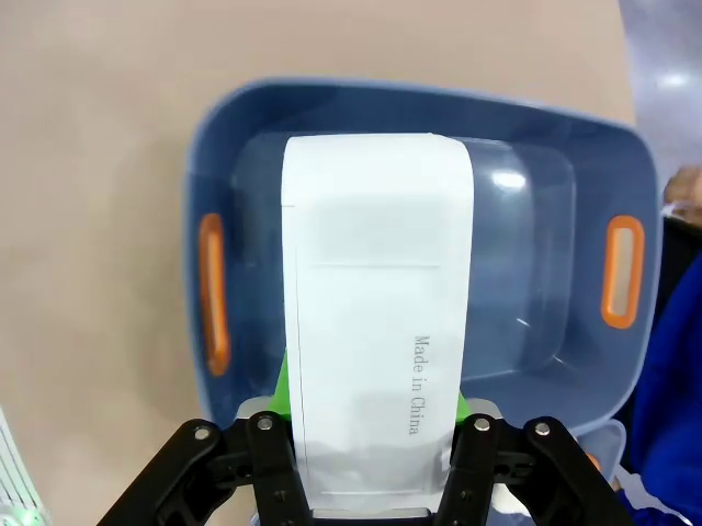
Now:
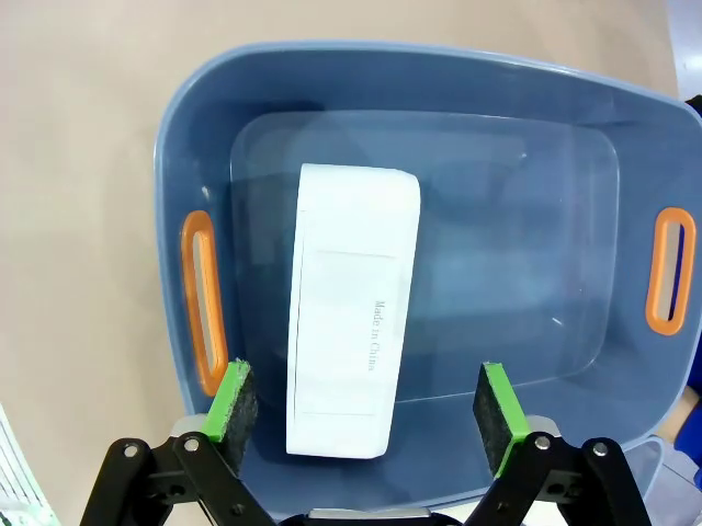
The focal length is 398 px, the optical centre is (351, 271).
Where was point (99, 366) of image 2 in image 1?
[102, 358]
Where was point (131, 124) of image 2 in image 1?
[142, 134]
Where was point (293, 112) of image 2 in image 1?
[290, 130]
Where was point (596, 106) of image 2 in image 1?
[553, 129]
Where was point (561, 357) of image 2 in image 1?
[524, 350]
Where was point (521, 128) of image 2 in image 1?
[488, 148]
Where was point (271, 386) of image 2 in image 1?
[265, 374]
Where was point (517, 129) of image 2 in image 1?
[484, 149]
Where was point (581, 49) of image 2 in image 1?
[546, 76]
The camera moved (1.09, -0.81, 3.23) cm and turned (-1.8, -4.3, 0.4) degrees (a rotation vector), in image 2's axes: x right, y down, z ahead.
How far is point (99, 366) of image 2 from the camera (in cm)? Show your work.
Same point in image 1: (102, 358)
Lens distortion: too large to triangulate
Depth by eye ≈ 23.2 cm
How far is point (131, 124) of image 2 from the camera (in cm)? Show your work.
Same point in image 1: (142, 134)
Lens distortion: too large to triangulate
Depth by eye ≈ 20.3 cm
